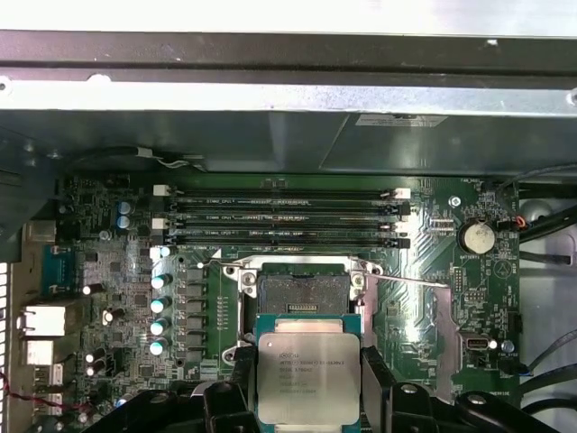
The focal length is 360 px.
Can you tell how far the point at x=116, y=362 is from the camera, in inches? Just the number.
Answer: 8.9
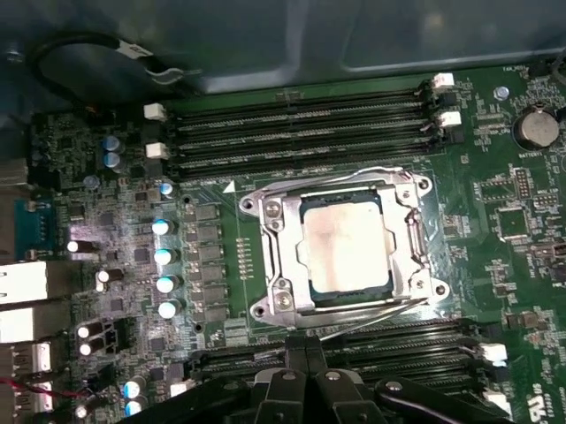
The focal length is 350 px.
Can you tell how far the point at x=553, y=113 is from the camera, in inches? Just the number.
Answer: 7.3
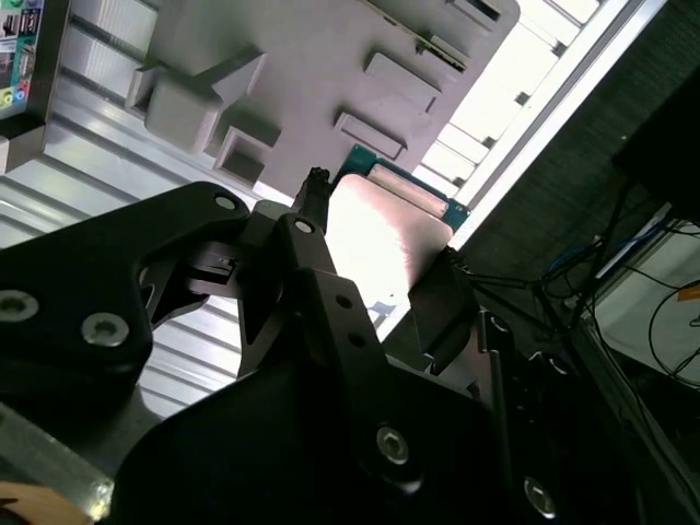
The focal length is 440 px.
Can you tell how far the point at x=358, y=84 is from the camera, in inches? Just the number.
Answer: 12.6
